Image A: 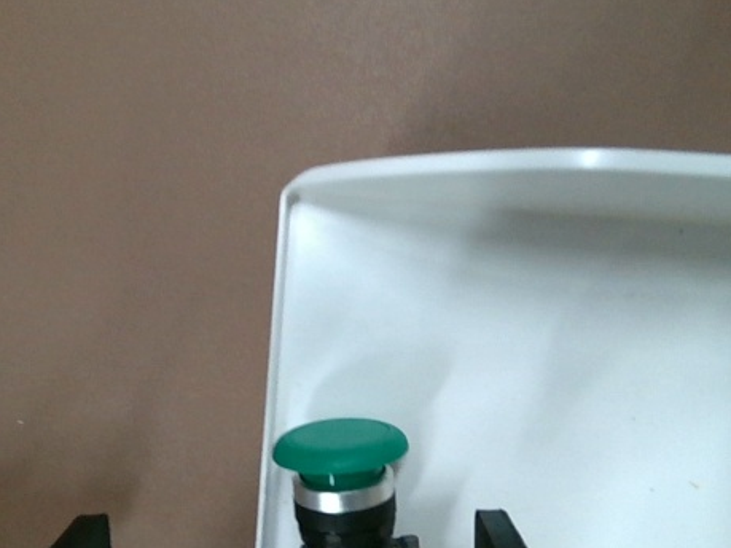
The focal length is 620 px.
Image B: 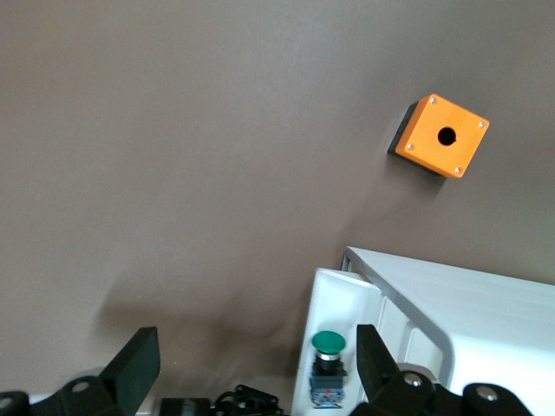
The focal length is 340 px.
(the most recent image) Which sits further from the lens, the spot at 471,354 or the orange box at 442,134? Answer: orange box at 442,134
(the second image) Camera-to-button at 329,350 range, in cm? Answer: 36.8
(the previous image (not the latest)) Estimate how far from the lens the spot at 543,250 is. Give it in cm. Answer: 18.8
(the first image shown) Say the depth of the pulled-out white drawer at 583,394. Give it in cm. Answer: 19.2
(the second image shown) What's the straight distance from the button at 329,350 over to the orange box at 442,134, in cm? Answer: 28.0
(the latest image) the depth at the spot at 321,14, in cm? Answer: 42.4
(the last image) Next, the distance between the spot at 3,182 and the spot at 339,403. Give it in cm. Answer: 51.6
